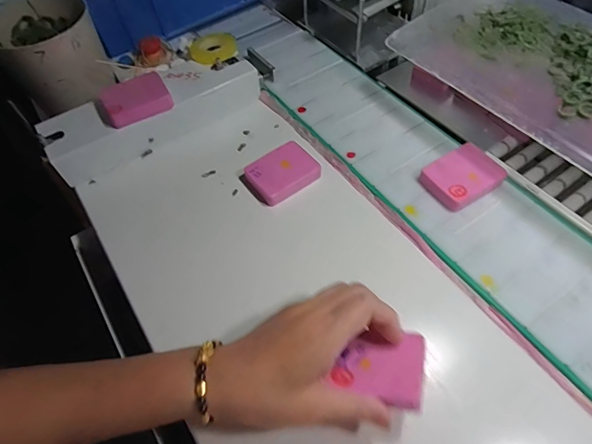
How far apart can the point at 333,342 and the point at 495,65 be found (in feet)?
1.004

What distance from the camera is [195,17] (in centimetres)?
63.4

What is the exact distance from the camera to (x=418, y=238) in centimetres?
39.3

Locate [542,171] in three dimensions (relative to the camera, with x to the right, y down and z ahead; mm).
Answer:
(268, -55, 438)

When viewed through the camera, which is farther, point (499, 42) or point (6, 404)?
point (499, 42)

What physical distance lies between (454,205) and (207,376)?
0.275 meters

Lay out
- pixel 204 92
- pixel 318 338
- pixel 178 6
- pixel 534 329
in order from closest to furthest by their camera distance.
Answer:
pixel 318 338, pixel 534 329, pixel 204 92, pixel 178 6

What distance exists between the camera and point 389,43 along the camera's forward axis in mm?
434

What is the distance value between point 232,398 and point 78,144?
0.335 meters

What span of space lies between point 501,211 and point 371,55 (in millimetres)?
288

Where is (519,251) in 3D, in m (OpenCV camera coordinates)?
(0.207, 0.027, 0.373)

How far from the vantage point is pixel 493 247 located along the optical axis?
0.378 m

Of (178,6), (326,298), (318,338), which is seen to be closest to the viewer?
(318,338)

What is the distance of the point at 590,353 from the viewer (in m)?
0.317

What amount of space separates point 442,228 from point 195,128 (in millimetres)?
310

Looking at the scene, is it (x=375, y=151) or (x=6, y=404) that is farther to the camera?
(x=375, y=151)

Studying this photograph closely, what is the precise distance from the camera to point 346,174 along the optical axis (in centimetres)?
44.6

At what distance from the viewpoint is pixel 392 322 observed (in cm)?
28.5

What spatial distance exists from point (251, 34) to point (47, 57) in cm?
29.6

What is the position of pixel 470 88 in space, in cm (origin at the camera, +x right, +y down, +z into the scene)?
(16.4, -12.5, 37.8)

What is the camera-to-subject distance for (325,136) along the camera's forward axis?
1.557 ft

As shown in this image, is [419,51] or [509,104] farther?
[419,51]

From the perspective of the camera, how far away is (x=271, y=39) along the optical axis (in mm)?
600
